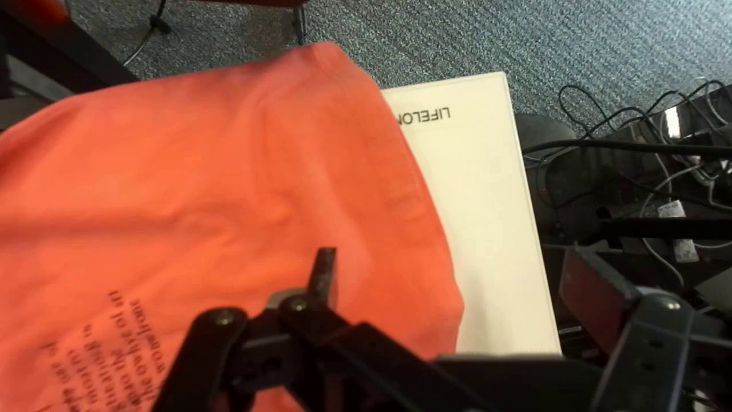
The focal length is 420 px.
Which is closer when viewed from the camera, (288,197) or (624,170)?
(288,197)

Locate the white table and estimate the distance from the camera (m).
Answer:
[492, 229], 0.246 m

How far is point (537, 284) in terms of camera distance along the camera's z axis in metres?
0.246

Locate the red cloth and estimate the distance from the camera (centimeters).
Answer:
[217,177], 21.0 centimeters

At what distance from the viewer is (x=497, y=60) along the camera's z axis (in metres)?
1.078

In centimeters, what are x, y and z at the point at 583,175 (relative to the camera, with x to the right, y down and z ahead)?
(36.0, -5.4, 70.1)

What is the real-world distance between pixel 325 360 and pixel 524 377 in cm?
4.4

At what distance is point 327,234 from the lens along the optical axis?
0.214 m

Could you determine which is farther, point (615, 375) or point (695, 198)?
point (695, 198)

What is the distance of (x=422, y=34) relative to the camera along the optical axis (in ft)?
3.430

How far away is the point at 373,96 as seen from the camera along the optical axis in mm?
230

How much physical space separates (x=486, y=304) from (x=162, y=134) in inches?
7.87

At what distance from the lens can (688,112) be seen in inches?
26.32

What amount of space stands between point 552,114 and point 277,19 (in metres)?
0.738

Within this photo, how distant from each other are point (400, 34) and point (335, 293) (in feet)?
3.304

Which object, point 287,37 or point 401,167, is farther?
point 287,37

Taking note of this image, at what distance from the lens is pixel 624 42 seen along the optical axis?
1.135m

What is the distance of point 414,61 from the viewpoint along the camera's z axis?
1.041 meters

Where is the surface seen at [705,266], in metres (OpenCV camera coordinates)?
(0.477, 0.084, 0.593)
